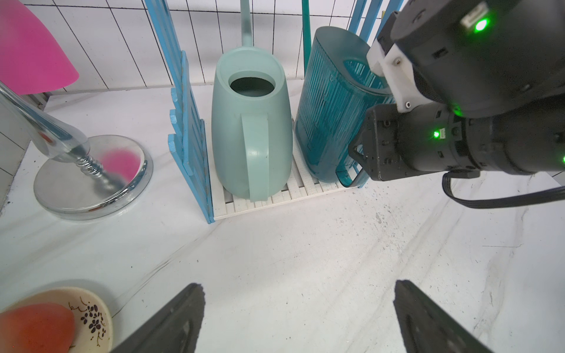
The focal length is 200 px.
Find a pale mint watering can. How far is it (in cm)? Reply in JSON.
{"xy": [252, 118], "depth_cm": 21.3}
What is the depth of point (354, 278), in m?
0.304
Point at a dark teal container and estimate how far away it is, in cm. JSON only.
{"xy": [342, 90], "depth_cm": 22.4}
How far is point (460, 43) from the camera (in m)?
0.096
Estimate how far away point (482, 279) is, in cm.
33.5
